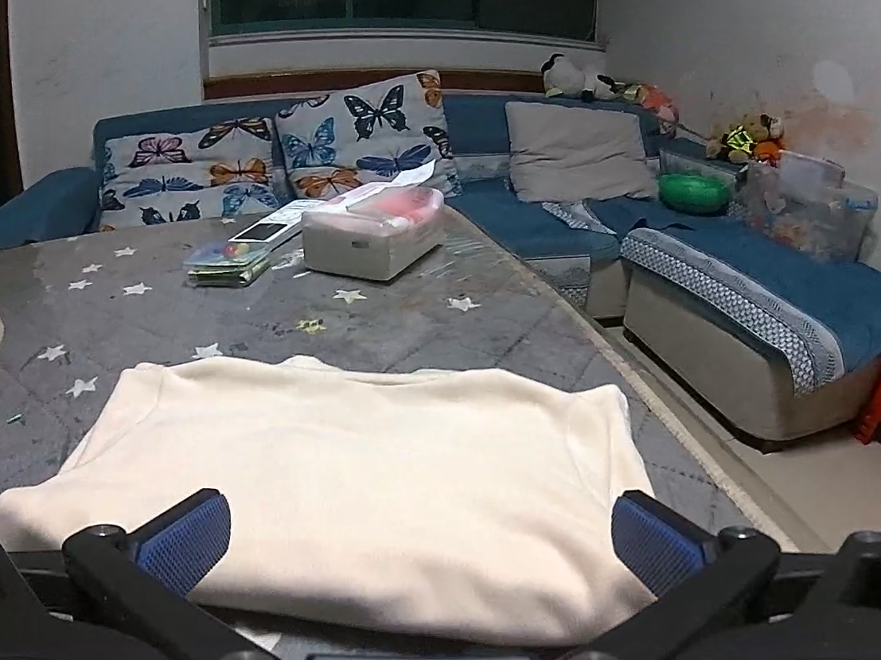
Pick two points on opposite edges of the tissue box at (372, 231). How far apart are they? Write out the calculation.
True span ≈ 7.1 cm
Endpoints: (372, 195), (372, 281)
Span in the image = 281 − 195 = 86 px
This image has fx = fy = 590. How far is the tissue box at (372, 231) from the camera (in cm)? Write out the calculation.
Depth = focal length × true span / span in the image = 590 × 7.1 / 86 = 48.7 cm
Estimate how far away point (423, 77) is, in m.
2.00
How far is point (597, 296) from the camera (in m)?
1.80
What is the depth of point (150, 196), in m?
1.73
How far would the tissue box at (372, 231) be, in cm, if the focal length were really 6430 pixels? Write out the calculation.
Depth = focal length × true span / span in the image = 6430 × 7.1 / 86 = 530.8 cm
